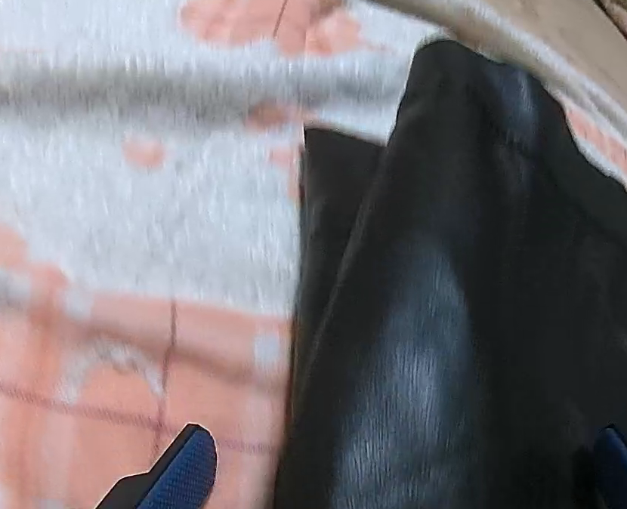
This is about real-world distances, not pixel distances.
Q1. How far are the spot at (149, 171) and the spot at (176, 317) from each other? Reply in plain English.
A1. The spot at (149, 171) and the spot at (176, 317) sit about 2.2 in from each other.

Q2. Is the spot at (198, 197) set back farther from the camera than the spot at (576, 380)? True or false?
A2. true

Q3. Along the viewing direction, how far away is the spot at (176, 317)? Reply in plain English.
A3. Judging by eye, the spot at (176, 317) is 5.2 in from the camera.

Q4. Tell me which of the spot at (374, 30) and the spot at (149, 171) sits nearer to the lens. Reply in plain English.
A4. The nearer to the camera, of the spot at (374, 30) and the spot at (149, 171), is the spot at (149, 171).

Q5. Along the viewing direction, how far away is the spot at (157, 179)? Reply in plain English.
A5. The camera is separated from the spot at (157, 179) by 6.2 in.

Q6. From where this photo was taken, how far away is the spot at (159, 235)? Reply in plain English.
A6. The range from the camera to the spot at (159, 235) is 5.8 in.

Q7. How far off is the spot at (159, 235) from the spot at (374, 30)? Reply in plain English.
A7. Straight-line distance, the spot at (374, 30) to the spot at (159, 235): 8.9 in.

